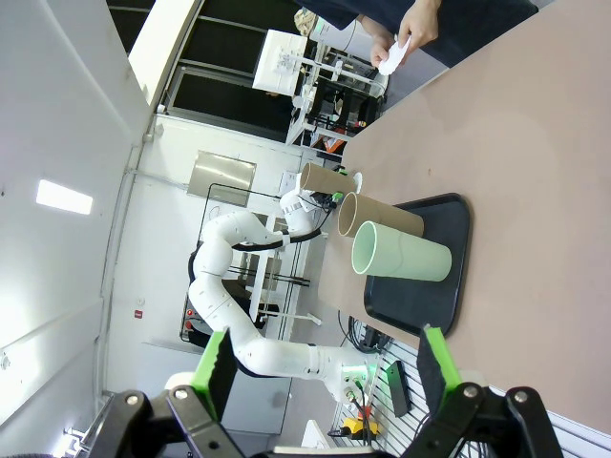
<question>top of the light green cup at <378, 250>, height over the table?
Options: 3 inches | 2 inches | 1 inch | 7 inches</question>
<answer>7 inches</answer>
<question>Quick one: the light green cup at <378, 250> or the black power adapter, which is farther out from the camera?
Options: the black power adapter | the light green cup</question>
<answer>the black power adapter</answer>
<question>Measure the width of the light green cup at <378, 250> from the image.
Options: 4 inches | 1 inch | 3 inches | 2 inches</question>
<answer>3 inches</answer>
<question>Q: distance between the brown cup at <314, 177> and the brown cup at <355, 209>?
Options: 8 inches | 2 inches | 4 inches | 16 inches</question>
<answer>16 inches</answer>
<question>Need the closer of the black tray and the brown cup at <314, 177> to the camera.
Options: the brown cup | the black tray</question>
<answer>the black tray</answer>
